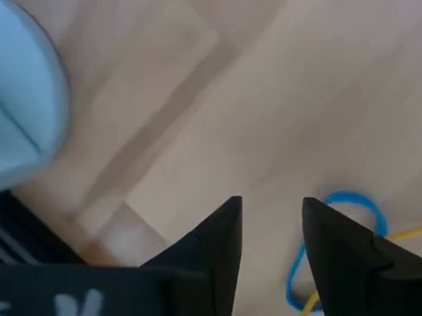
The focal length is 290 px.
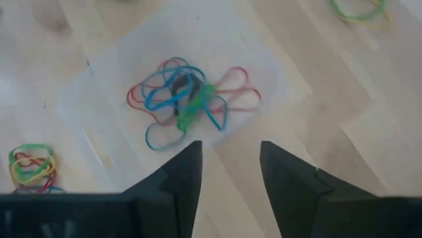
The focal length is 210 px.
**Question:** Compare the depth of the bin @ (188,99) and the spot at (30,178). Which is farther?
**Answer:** spot at (30,178)

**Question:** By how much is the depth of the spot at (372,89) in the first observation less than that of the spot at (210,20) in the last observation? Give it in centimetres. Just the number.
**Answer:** 17.1

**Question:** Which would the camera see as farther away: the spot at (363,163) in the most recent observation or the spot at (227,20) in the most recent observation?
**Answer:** spot at (227,20) in the most recent observation

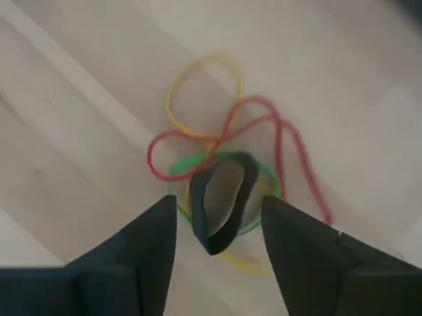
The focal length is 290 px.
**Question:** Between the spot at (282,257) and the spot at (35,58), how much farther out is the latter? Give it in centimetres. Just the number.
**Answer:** 5.7

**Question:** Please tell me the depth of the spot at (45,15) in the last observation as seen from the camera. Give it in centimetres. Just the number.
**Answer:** 14.5

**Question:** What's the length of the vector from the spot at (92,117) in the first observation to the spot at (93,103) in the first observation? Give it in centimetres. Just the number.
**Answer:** 0.7

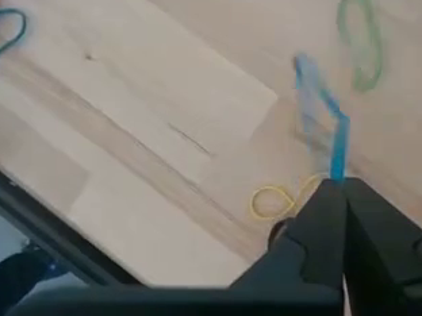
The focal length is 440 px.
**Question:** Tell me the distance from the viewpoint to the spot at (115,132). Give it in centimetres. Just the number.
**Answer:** 36.4

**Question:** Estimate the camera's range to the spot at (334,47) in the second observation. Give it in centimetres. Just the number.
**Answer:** 25.5

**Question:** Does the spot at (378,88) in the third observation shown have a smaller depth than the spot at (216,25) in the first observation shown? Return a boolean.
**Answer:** false

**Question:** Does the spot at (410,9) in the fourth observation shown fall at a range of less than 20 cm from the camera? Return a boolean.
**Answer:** false

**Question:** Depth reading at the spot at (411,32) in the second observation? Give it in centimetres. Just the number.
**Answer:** 24.3

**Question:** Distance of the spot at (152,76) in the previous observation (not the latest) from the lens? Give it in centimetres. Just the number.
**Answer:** 15.2

